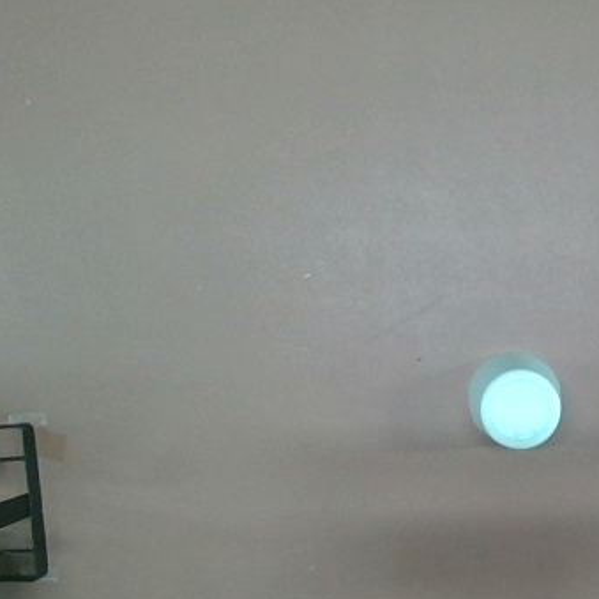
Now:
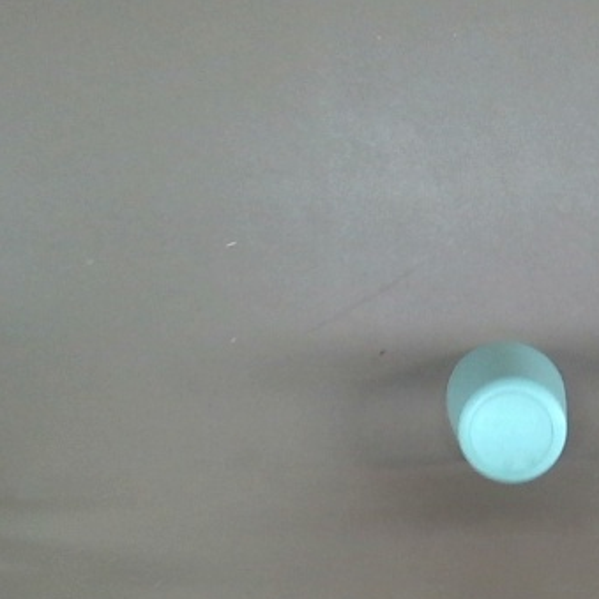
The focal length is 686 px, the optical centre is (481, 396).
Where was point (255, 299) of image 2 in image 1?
[323, 317]
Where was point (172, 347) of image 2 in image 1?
[257, 353]
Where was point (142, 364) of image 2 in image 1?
[233, 367]
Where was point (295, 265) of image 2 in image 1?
[355, 292]
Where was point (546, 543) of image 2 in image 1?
[546, 514]
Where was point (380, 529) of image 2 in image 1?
[414, 501]
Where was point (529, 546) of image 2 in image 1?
[532, 517]
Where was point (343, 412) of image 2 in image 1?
[387, 406]
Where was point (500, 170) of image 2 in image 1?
[511, 222]
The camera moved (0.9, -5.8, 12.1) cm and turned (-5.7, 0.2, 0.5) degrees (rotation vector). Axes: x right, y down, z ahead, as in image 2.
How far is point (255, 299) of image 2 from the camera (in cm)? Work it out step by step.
Match in image 1: (323, 317)
Lens distortion: small
With the camera's turn undone = (323, 317) rotated by (5.7, -0.2, -0.5) degrees = (317, 248)
Parallax in x = 317 - 255 = 62 px
Pixels from centre = 317 - 481 = -164 px
Depth = (focal length × move right - pixels from centre × move ahead) / parallax = (686 × 0.9 - (-164) × 12.1) / 62 = (617.4 - (-1984.4)) / 62 = 2601.8 / 62 = 42.0 cm
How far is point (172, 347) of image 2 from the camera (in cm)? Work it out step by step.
Match in image 1: (257, 353)
Lens distortion: small
With the camera's turn undone = (257, 353) rotated by (5.7, -0.2, -0.5) degrees = (251, 286)
Parallax in x = 251 - 172 = 79 px
Pixels from centre = 251 - 481 = -230 px
Depth = (focal length × move right - pixels from centre × move ahead) / parallax = (686 × 0.9 - (-230) × 12.1) / 79 = (617.4 - (-2783)) / 79 = 3400.4 / 79 = 43.0 cm
